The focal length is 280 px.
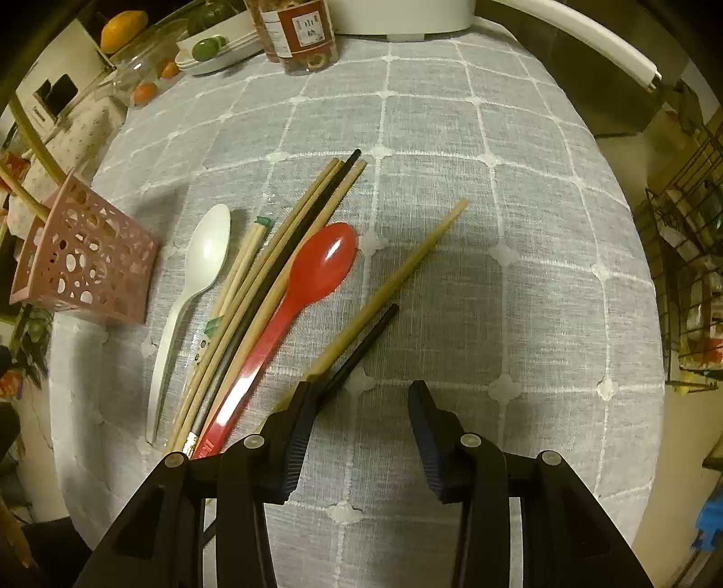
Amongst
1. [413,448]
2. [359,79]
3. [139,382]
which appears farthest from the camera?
[359,79]

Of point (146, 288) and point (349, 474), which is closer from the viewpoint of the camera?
point (349, 474)

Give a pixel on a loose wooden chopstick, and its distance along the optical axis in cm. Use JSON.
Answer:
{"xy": [398, 276], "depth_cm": 13.5}

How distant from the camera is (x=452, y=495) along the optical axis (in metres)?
0.064

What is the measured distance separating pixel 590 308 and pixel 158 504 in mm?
206

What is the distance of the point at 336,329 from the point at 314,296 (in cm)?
1.9

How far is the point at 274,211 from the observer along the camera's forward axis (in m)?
0.153

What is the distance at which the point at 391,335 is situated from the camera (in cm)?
13.1

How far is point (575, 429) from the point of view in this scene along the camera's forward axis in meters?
0.106

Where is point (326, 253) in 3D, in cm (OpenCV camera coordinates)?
(-1.8, -3.2, 13.2)

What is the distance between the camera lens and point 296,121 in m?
0.168

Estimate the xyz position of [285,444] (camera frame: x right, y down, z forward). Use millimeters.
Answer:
(-24, 39, 77)

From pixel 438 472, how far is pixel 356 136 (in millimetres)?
191

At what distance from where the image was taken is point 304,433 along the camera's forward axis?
0.096 metres

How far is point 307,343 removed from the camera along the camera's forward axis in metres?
0.135

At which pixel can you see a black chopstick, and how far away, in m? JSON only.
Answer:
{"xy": [362, 348], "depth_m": 0.129}

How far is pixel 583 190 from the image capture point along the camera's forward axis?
0.433 feet

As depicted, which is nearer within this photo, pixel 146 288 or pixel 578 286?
pixel 578 286

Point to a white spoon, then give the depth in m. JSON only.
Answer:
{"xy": [204, 263], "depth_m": 0.138}

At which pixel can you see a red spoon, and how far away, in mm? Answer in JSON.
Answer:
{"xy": [312, 281], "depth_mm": 133}

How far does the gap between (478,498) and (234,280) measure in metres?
0.147
